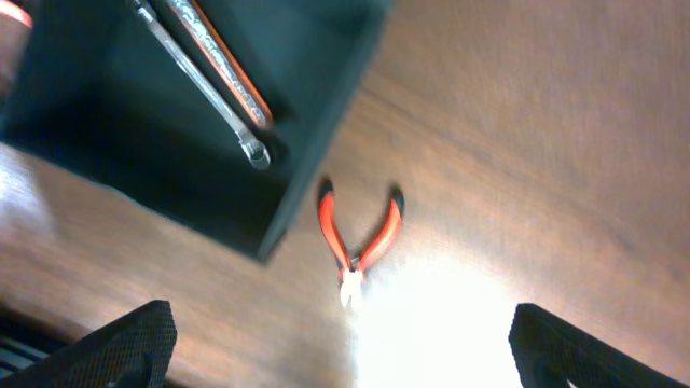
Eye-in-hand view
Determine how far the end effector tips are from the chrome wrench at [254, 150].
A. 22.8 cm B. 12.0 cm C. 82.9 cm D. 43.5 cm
A. 22.8 cm
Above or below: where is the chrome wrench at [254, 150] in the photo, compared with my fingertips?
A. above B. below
A. above
